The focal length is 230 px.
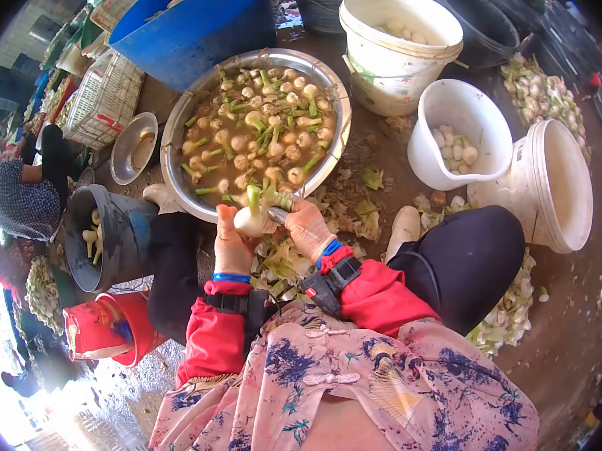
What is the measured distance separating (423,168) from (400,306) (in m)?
0.43

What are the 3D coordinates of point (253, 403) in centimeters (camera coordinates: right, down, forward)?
(-4.5, 17.0, 17.1)

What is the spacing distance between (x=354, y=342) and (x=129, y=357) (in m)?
0.80

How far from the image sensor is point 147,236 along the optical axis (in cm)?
60.3

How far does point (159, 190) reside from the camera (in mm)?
718

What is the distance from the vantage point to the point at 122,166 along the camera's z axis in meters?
0.84

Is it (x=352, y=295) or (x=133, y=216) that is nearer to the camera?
(x=352, y=295)

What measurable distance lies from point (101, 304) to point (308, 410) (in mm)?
782

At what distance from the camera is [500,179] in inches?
17.12

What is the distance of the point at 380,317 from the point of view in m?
0.30

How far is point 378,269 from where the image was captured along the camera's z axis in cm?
35.1

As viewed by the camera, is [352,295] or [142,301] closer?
[352,295]

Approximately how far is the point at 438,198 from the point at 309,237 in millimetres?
525

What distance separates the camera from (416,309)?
28.5cm

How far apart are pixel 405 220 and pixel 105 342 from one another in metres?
1.01

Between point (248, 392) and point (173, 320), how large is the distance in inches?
17.26

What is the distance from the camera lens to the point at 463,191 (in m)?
0.65

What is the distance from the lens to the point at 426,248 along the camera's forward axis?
0.33m

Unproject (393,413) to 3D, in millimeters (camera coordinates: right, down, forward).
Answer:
(75, 151, 131)

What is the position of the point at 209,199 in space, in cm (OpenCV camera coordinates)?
(-26.4, -7.6, 64.0)

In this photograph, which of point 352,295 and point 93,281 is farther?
point 93,281
